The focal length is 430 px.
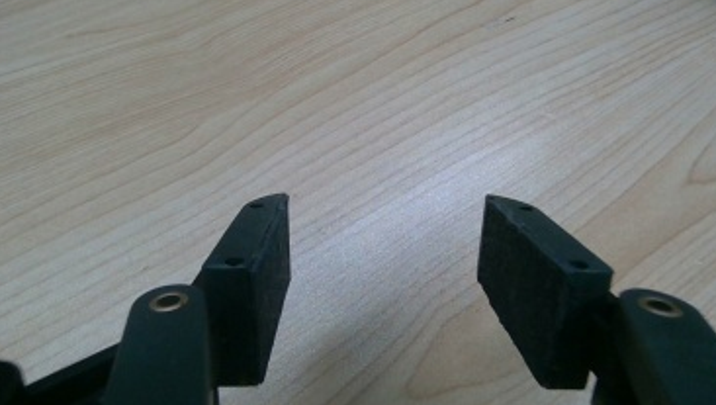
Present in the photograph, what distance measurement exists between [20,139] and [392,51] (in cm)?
16.5

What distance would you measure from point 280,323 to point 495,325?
6.6 centimetres

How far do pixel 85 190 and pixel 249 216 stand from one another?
10.5 centimetres

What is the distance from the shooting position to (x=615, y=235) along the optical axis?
0.482ft

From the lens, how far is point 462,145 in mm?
169

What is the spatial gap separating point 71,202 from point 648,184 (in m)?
0.214

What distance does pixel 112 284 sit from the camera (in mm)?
138

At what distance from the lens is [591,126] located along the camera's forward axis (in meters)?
0.173

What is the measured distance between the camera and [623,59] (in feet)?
0.636

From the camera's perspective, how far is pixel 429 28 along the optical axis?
8.17 inches

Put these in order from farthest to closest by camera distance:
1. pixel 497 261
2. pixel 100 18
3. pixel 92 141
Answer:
pixel 100 18
pixel 92 141
pixel 497 261

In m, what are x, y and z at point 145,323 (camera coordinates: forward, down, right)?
(0.062, 0.018, -0.032)

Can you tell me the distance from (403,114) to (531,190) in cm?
5.9

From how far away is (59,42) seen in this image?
205 mm

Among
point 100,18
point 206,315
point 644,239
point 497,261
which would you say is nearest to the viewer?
point 206,315

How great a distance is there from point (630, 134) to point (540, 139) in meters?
0.036

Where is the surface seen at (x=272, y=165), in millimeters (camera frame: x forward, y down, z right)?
(164, -14, -33)

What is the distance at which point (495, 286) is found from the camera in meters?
0.096

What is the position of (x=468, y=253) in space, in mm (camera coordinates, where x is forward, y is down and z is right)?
(144, 17, 37)

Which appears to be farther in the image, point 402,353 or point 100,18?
point 100,18

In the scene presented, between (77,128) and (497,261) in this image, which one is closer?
(497,261)

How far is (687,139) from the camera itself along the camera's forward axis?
16.9 cm

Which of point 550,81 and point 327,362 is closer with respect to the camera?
point 327,362
